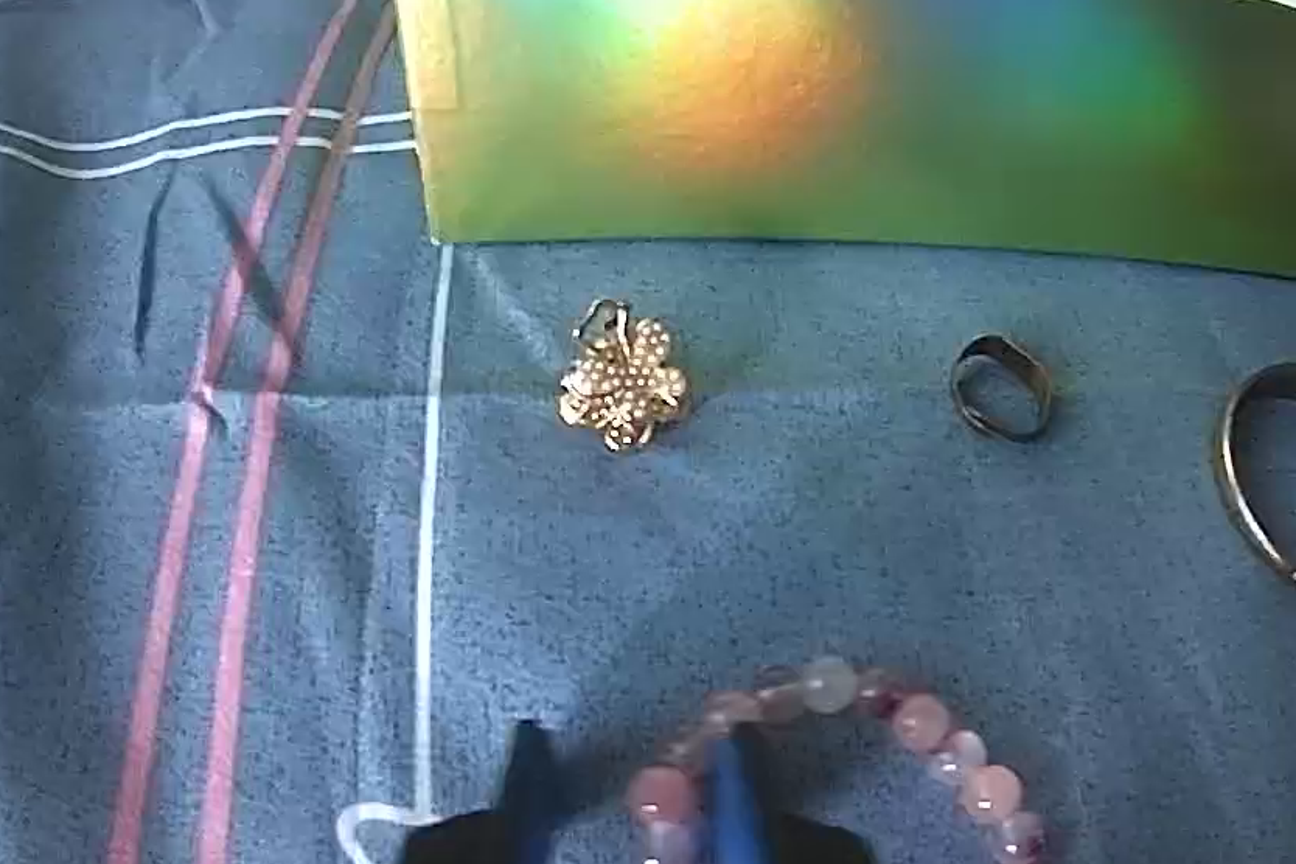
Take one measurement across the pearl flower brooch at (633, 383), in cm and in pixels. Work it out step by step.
Real size ≈ 2.1 cm
Edge pixels: (572, 353), (688, 411)
Size in the image = √((688 - 572)² + (411 - 353)²) = 130 px
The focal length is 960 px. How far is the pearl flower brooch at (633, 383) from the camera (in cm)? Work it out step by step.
Depth = focal length × real size / size in the image = 960 × 2.1 / 130 = 15.5 cm
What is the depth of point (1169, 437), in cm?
16.7
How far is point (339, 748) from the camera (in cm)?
13.1
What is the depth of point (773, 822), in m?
0.098
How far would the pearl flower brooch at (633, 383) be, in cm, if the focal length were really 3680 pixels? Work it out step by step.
Depth = focal length × real size / size in the image = 3680 × 2.1 / 130 = 59.4 cm
